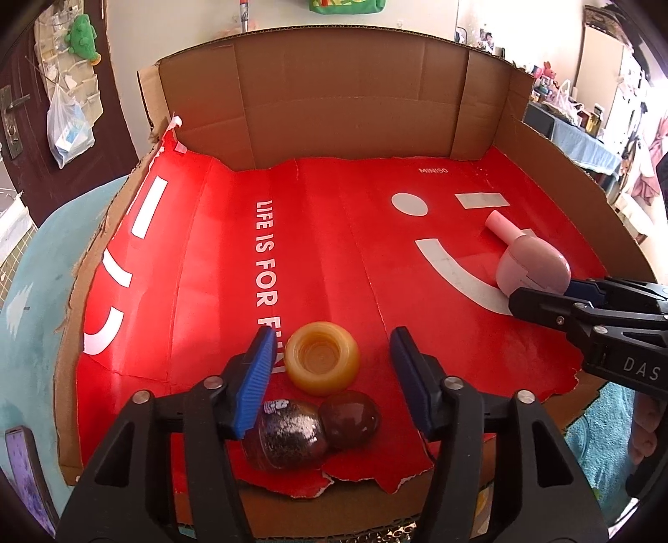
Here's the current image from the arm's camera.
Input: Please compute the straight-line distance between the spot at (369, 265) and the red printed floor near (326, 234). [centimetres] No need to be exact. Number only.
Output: 4
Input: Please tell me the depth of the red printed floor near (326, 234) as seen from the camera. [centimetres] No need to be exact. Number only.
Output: 18
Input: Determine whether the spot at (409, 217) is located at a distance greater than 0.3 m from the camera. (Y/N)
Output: N
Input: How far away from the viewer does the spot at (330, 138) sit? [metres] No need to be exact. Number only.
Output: 0.22
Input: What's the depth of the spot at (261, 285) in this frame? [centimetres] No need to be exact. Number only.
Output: 15
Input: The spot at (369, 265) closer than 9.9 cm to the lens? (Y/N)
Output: N
